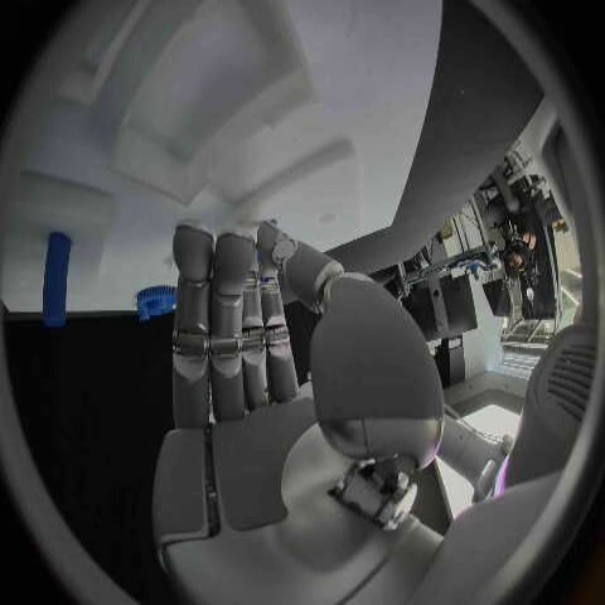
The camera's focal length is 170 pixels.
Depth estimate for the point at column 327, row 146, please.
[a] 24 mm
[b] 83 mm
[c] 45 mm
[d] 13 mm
b
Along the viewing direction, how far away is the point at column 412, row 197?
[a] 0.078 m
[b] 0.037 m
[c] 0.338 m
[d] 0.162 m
d
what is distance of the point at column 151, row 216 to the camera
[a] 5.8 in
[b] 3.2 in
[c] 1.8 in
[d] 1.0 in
b
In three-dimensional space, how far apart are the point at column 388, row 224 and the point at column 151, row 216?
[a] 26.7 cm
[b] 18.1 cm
a
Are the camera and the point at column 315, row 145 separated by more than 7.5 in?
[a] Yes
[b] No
b
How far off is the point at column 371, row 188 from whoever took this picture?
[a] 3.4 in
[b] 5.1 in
b
